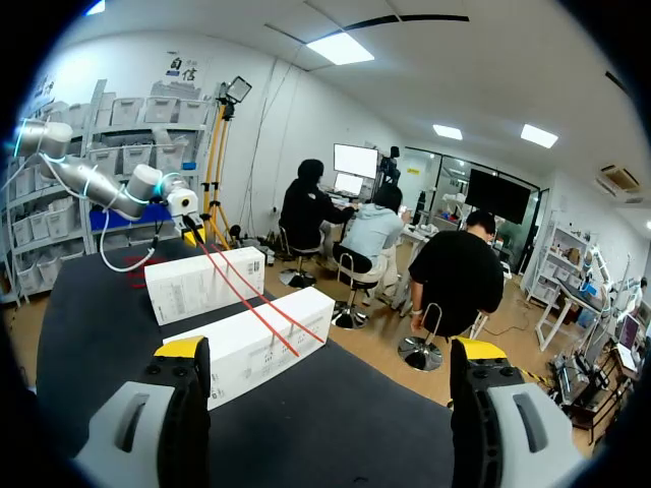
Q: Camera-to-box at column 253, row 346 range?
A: ~0.24 m.
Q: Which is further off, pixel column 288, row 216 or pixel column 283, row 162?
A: Pixel column 283, row 162.
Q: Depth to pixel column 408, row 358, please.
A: ~1.34 m.
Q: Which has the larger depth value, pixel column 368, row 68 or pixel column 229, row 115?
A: Pixel column 368, row 68.
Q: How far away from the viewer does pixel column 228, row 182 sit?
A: ~2.29 m.
